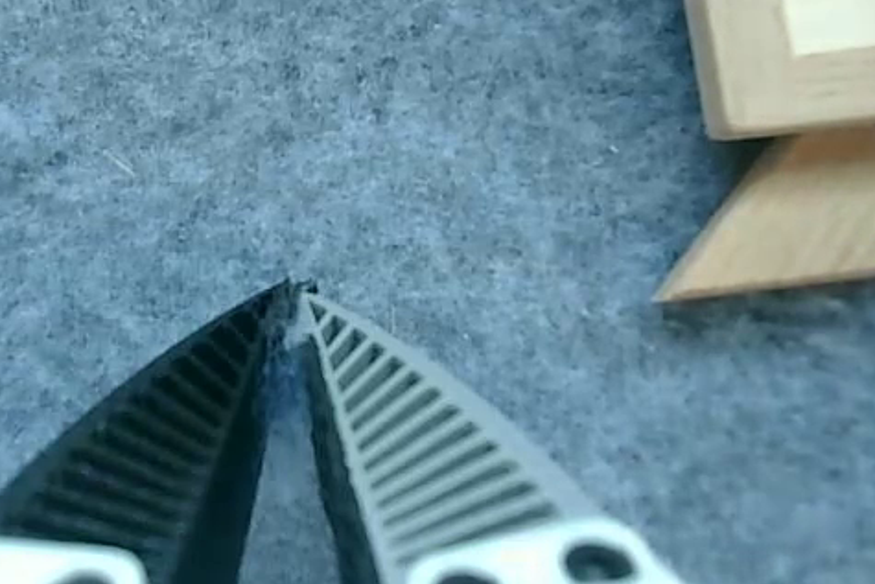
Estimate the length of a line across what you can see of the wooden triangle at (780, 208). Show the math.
Physical size ≈ 2.0 cm
Opposite edges: (773, 146), (789, 285)
Apparent size = √((789 − 773)² + (285 − 146)²) = 140 px
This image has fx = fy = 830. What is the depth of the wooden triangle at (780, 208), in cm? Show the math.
Distance = focal length × physical size ÷ apparent size = 830 × 2.0 ÷ 140 = 11.9 cm
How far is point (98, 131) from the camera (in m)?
0.140
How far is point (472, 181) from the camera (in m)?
0.131
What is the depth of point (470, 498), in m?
0.083
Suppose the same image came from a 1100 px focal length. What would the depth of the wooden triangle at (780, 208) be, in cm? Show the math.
Distance = focal length × physical size ÷ apparent size = 1100 × 2.0 ÷ 140 = 15.7 cm
